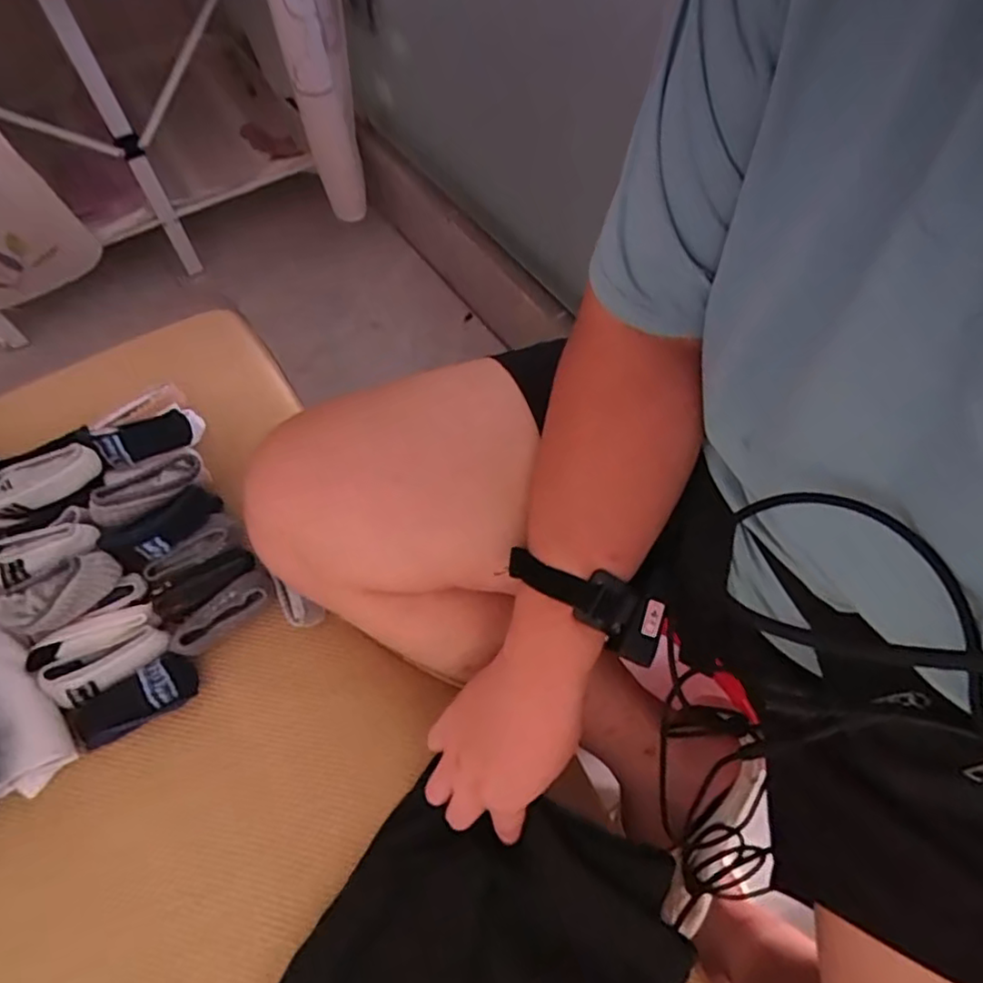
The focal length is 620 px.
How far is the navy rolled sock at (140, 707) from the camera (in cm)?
49.9
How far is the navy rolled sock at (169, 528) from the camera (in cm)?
53.2
